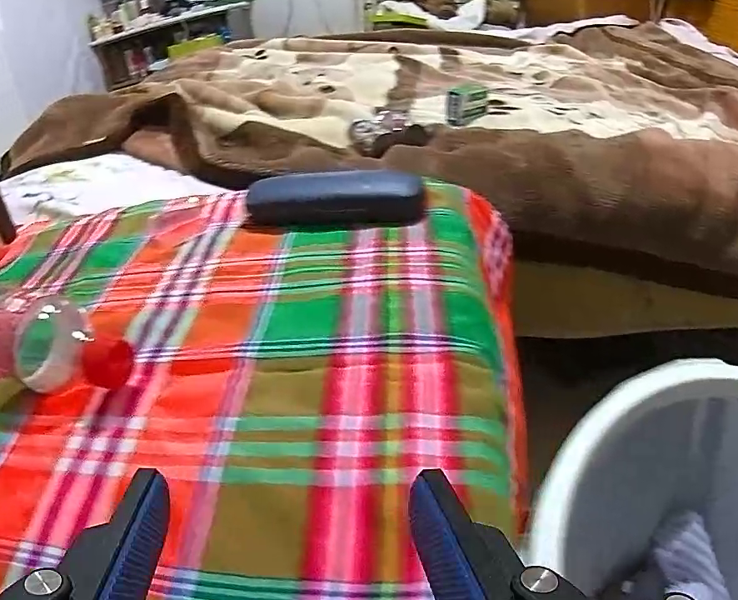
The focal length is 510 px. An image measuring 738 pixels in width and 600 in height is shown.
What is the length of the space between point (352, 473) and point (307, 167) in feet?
1.630

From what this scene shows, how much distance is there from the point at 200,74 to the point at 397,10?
1379 mm

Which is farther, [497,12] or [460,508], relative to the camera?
[497,12]

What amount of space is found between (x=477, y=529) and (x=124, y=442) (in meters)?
0.202

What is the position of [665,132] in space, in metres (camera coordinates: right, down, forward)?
(0.475, -0.271, 0.684)

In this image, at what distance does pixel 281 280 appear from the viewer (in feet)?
1.113

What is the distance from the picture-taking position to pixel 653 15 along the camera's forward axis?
5.070 ft

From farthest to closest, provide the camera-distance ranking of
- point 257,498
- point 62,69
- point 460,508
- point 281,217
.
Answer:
point 62,69, point 281,217, point 257,498, point 460,508

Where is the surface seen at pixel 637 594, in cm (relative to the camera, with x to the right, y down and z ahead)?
(17.2, 16.8, 24.2)

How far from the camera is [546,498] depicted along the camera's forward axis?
0.190m

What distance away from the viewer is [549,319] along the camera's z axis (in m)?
0.675

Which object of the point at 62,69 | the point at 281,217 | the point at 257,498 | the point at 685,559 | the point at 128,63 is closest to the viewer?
the point at 257,498

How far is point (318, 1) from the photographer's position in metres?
2.364

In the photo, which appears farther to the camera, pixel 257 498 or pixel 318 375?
pixel 318 375

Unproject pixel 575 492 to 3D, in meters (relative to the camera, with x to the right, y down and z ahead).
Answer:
(0.091, 0.078, 0.195)

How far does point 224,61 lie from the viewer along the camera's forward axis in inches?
55.01

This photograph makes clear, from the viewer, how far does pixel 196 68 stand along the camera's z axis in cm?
137.0

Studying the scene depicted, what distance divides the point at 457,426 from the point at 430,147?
57.1cm

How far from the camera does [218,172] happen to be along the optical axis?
0.657 meters

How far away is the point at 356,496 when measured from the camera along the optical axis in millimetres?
200

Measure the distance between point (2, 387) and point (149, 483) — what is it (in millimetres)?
255

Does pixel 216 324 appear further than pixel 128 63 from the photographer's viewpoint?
No
